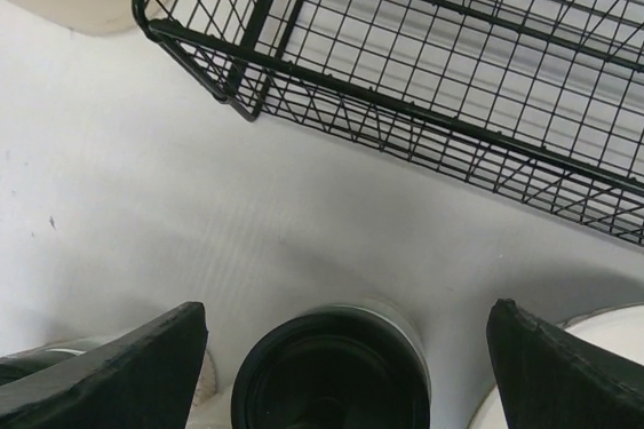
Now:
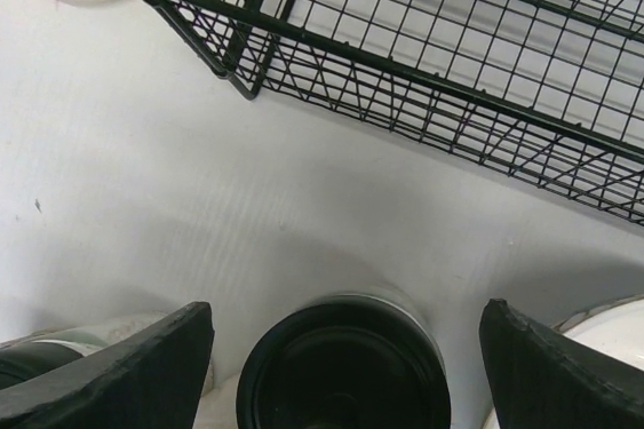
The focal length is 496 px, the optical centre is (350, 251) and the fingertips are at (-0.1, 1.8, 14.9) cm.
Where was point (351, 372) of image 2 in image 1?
[338, 378]
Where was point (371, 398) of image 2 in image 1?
[355, 402]
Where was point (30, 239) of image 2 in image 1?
[44, 254]
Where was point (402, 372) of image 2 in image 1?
[385, 379]
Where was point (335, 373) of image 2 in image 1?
[323, 378]
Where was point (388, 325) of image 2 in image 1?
[374, 335]
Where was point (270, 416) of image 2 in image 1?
[262, 417]
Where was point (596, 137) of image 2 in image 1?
[574, 164]
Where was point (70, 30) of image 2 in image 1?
[84, 58]
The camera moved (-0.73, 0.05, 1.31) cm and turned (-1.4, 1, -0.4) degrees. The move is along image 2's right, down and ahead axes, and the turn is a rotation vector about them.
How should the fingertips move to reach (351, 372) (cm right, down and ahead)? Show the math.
Match in image 1: (338, 378)
Lens distortion: small
Corrected for the turn = (338, 378) rotated by (1.4, -1, 0.4) degrees = (329, 365)
Disparity in x = 329 - 351 = -22 px
Pixels from centre = 329 - 350 = -21 px
Depth = (focal length * move right - pixels from centre * move ahead) / disparity = (496 * (-0.73) - (-21) * 1.31) / (-22) = (-362.08 - (-27.51)) / (-22) = -334.57 / (-22) = 15.2 cm
Right of the camera = (x - centre x) * depth / focal length = (351 - 350) * 15.2 / 496 = 0.0 cm
Down from the camera = (y - centre y) * depth / focal length = (372 - 251) * 15.2 / 496 = 3.7 cm
Offset = (right, down, depth) - fingertips = (0.0, 3.7, 15.2) - (-0.1, 1.8, 14.9) = (0.1, 1.9, 0.3) cm
Is that point where the fingertips would close? maybe
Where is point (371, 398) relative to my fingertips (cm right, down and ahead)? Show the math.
Match in image 1: (355, 402)
Lens distortion: small
Corrected for the turn = (355, 402) rotated by (1.4, -1, 0.4) degrees = (345, 389)
Disparity in x = 345 - 371 = -26 px
Pixels from centre = 345 - 350 = -5 px
Depth = (focal length * move right - pixels from centre * move ahead) / disparity = (496 * (-0.73) - (-5) * 1.31) / (-26) = (-362.08 - (-6.55)) / (-26) = -355.53 / (-26) = 13.7 cm
Right of the camera = (x - centre x) * depth / focal length = (371 - 350) * 13.7 / 496 = 0.6 cm
Down from the camera = (y - centre y) * depth / focal length = (398 - 251) * 13.7 / 496 = 4.1 cm
Offset = (right, down, depth) - fingertips = (0.6, 4.1, 13.7) - (-0.1, 1.8, 14.9) = (0.7, 2.3, -1.2) cm
Is that point where the fingertips would close? maybe
